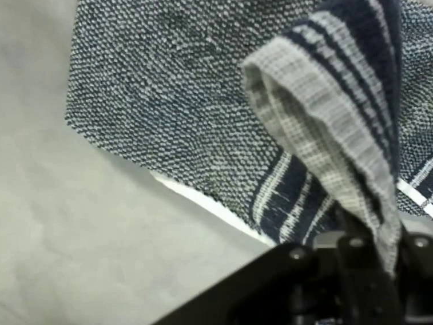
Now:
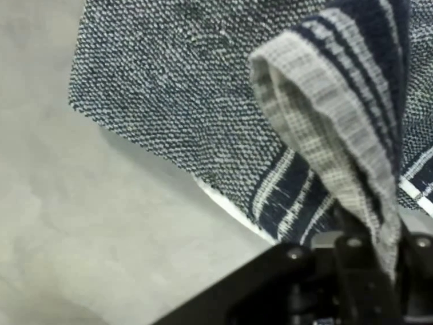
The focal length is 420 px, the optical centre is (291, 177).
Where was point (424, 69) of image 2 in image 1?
[429, 80]
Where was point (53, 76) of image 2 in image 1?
[51, 99]
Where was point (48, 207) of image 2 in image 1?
[51, 232]
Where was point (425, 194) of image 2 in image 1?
[431, 201]
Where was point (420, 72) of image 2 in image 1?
[425, 83]
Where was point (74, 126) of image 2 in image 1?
[75, 149]
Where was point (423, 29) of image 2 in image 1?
[427, 39]
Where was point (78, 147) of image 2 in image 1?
[79, 170]
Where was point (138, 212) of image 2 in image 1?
[144, 232]
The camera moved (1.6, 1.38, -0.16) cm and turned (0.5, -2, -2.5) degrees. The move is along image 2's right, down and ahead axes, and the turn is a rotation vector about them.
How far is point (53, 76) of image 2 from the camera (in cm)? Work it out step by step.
Same point in image 1: (51, 99)
Lens distortion: small
Corrected for the turn = (51, 99) rotated by (-0.5, 2, 2.5) degrees = (74, 94)
Shift in x = 74 - 53 = 21 px
Pixels from centre = 74 - 291 = -217 px
Depth = (focal length * move right - pixels from centre * move ahead) / shift = (420 * 1.6 - (-217) * (-0.16)) / 21 = (672 - 34.72) / 21 = 637.28 / 21 = 30.3 cm
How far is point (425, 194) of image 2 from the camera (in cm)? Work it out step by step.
Same point in image 1: (431, 201)
Lens distortion: small
Corrected for the turn = (431, 201) rotated by (-0.5, 2, 2.5) degrees = (446, 211)
Shift in x = 446 - 425 = 21 px
Pixels from centre = 446 - 291 = 155 px
Depth = (focal length * move right - pixels from centre * move ahead) / shift = (420 * 1.6 - 155 * (-0.16)) / 21 = (672 - (-24.8)) / 21 = 696.8 / 21 = 33.2 cm
